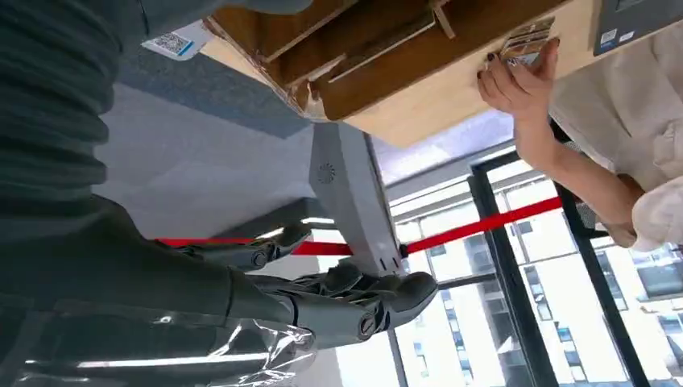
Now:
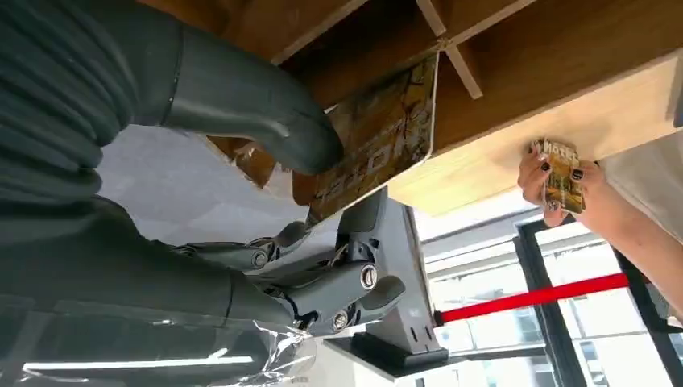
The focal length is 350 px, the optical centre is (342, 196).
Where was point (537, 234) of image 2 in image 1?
[489, 173]
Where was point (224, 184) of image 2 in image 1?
[185, 138]
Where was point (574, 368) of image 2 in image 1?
[520, 287]
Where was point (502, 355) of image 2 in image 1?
[458, 284]
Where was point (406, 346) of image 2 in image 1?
[376, 273]
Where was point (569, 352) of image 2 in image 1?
[515, 275]
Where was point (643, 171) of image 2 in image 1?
[576, 101]
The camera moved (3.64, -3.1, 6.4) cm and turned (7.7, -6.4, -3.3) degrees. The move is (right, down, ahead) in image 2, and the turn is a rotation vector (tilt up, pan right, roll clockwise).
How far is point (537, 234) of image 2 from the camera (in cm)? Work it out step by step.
Match in image 1: (489, 173)
Lens distortion: small
With the camera's turn undone = (489, 173) rotated by (-7.7, 6.4, 3.3) degrees = (538, 230)
Parallax in y = 230 − 234 = -4 px, too small to triangulate
Depth by eye ≈ 343.6 cm
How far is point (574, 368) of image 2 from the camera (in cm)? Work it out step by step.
Match in image 1: (520, 287)
Lens distortion: small
With the camera's turn undone = (520, 287) rotated by (-7.7, 6.4, 3.3) degrees = (575, 360)
Parallax in y = 360 − 368 = -8 px, too small to triangulate
Depth by eye ≈ 277.3 cm
